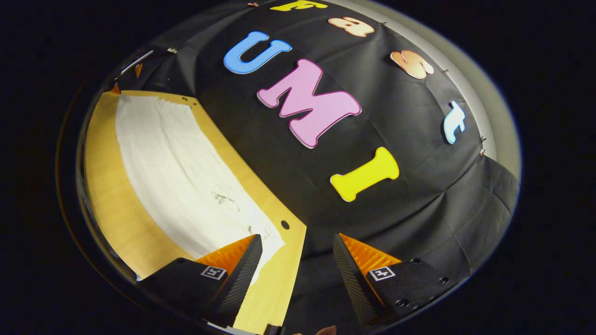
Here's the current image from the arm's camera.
(1) please estimate depth for point (345, 267)
A rough figure will do. Reply in plain English.
Solution: Approximately 0.09 m.
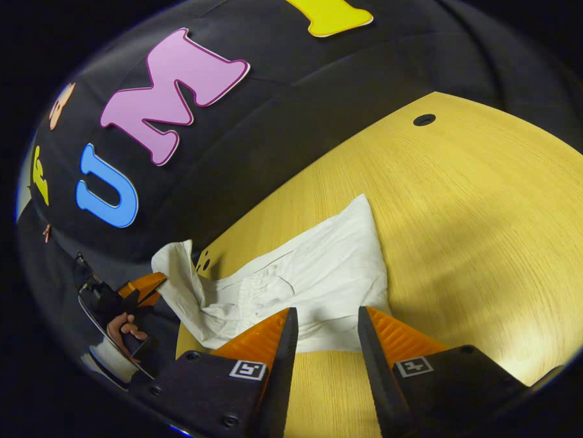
(2) please estimate depth for point (319, 115)
A rough figure will do. Reply in plain English.
Solution: Approximately 0.47 m.
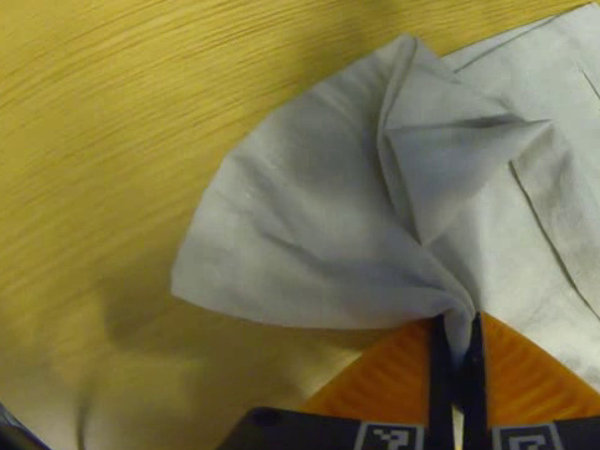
(3) please estimate depth for point (289, 263)
A rough figure will do. Reply in plain English.
Solution: Approximately 0.15 m.
